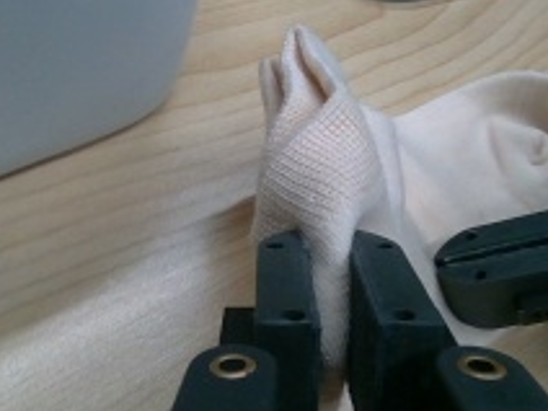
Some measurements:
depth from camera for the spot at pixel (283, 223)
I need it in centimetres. 11 centimetres
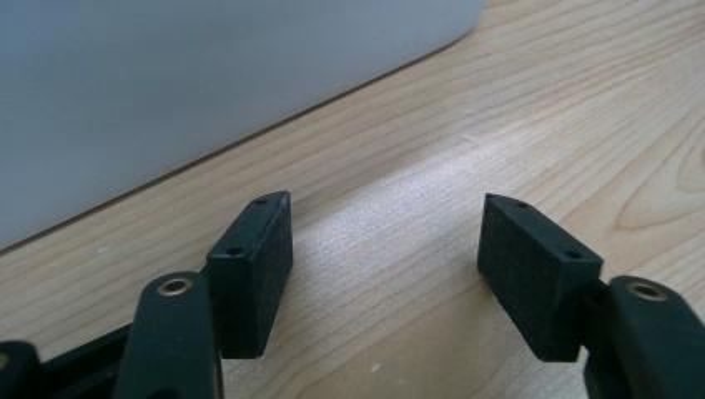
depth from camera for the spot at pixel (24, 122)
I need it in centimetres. 8 centimetres
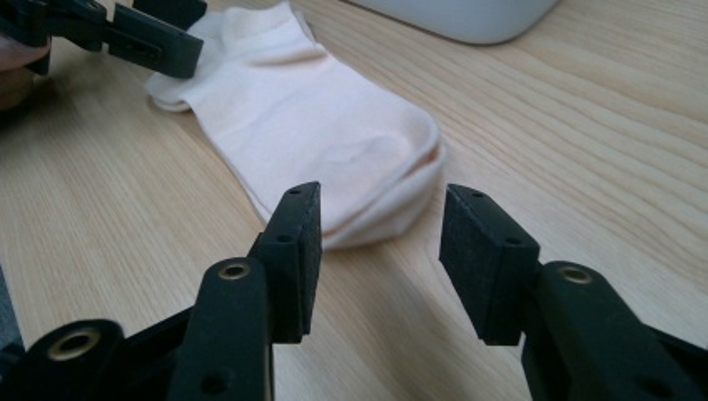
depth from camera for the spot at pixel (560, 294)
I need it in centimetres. 6 centimetres
